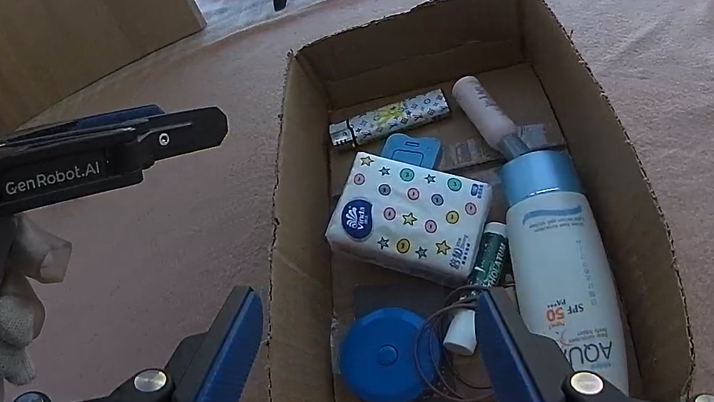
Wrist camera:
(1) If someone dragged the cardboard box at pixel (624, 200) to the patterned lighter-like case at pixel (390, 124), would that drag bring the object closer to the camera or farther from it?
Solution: farther
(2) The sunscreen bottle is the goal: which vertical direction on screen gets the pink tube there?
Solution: down
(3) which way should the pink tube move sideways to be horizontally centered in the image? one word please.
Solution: left
